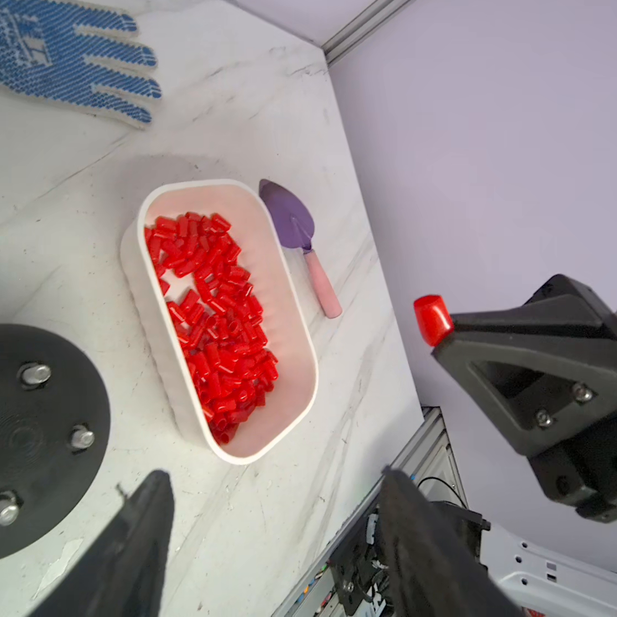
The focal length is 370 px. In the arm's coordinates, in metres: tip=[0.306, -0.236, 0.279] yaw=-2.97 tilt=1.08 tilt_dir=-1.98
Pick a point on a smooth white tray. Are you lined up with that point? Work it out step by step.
Smooth white tray: pixel (279, 264)
Where the gripper would land if lowered vertically: (74, 462)
Offset right in the picture: about 0.195 m
Offset up in the picture: about 0.179 m
Picture right, in the arm's axes = (cos(yaw), sin(yaw)) = (cos(-2.97), sin(-2.97)) = (-0.985, -0.171)
Picture up, in the arm's axes = (-sin(yaw), cos(yaw)) = (0.171, -0.985)
Move = offset right * picture right + offset up * picture up = 0.195 * (-0.985, -0.171) + 0.179 * (0.171, -0.985) = (-0.161, -0.210) m
Goal = tip + move = (0.306, -0.236) + (-0.161, -0.210) = (0.145, -0.446) m
Length of the move = sqrt((-0.161)^2 + (-0.210)^2) = 0.265 m
Lined up (within 0.02 m)? 0.265 >= 0.02, so no
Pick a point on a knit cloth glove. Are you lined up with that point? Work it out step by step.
Knit cloth glove: pixel (35, 40)
Where the gripper would land if lowered vertically: (74, 462)
Offset right in the picture: about -0.061 m
Offset up in the picture: about 0.321 m
Picture right, in the arm's axes = (cos(yaw), sin(yaw)) = (cos(-2.97), sin(-2.97)) = (-0.985, -0.171)
Picture up, in the arm's axes = (-sin(yaw), cos(yaw)) = (0.171, -0.985)
Move = offset right * picture right + offset up * picture up = -0.061 * (-0.985, -0.171) + 0.321 * (0.171, -0.985) = (0.115, -0.306) m
Goal = tip + move = (0.306, -0.236) + (0.115, -0.306) = (0.421, -0.542) m
Length of the move = sqrt(0.115^2 + (-0.306)^2) = 0.327 m
Lined up (within 0.02 m)? 0.327 >= 0.02, so no
